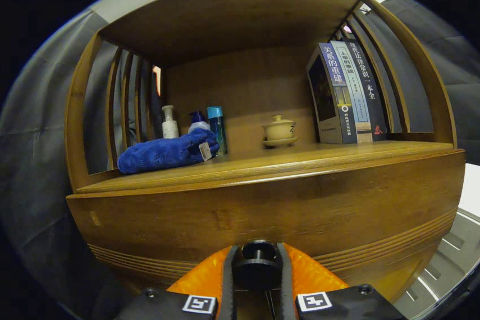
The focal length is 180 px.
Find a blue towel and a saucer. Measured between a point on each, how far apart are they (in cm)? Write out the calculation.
Blue towel: pixel (164, 152), depth: about 27.0 cm
Saucer: pixel (273, 143), depth: about 42.1 cm
Gap across the image: about 19.4 cm
Depth gap = 42.1 - 27.0 = 15.1 cm
Total distance = sqrt(gap across the image^2 + depth gap^2) = sqrt(19.4^2 + 15.1^2) = 24.6 cm
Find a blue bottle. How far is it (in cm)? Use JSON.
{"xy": [214, 110], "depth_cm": 43.7}
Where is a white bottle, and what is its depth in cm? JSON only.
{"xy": [169, 124], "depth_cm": 44.9}
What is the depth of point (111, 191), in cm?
14.7
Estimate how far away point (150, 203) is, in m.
0.142
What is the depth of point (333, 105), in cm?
30.8
